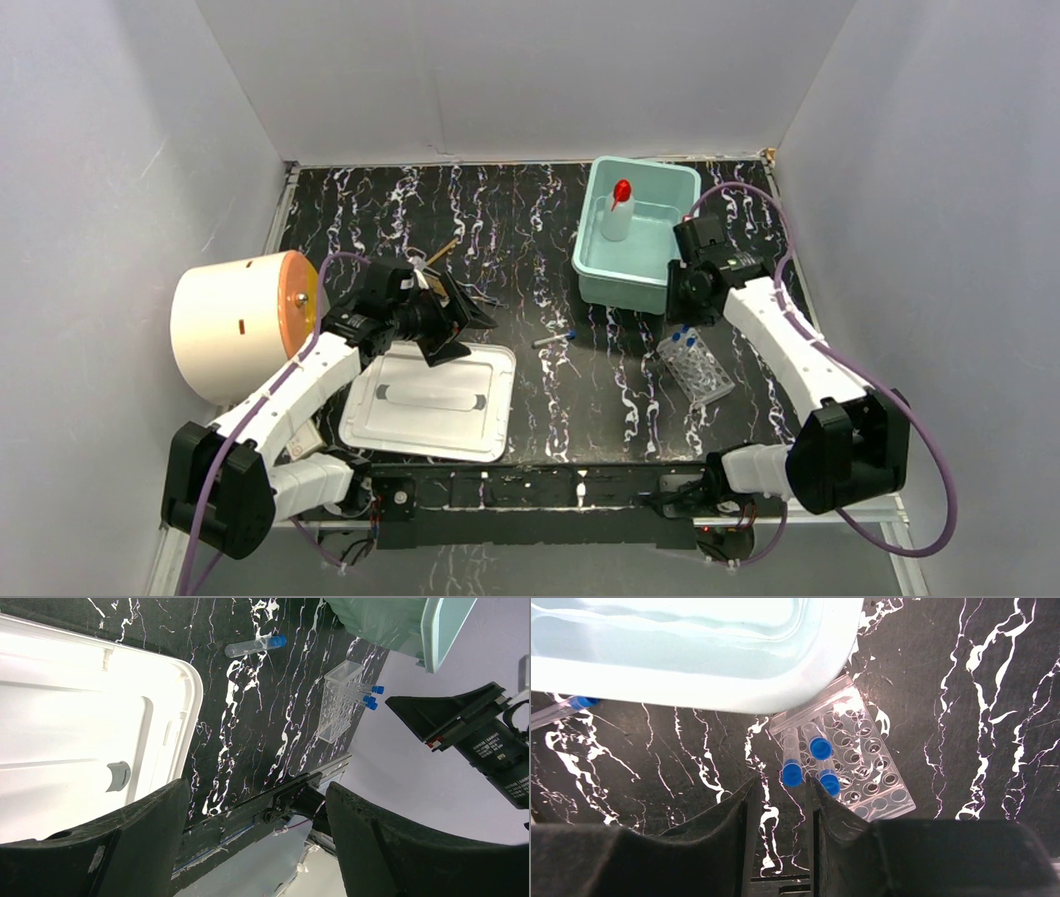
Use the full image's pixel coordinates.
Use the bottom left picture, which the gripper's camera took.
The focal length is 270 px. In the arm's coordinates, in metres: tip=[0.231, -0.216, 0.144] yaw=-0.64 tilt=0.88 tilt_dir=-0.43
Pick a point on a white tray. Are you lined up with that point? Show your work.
White tray: pixel (74, 722)
Where the gripper would land if lowered straight down: (136, 705)
Error right in the image ≈ -0.043 m
Error up in the image ≈ 0.006 m, after correcting for the viewing angle (in raw pixels, the point is below the landing spot)
Image right, in the arm's axes = (cos(yaw), sin(yaw)) = (cos(-0.64), sin(-0.64)) = (0.802, -0.597)
Image up, in the arm's axes = (-sin(yaw), cos(yaw)) = (0.597, 0.802)
Move = error right × image right + error up × image up = -0.043 × (0.802, -0.597) + 0.006 × (0.597, 0.802) = (-0.031, 0.030) m
Target = tip + move = (0.231, -0.216) + (-0.031, 0.030) = (0.200, -0.186) m
Distance to move = √((-0.031)² + 0.030²) = 0.043 m
Lined up (within 0.02 m)? 0.043 ≥ 0.02, so no
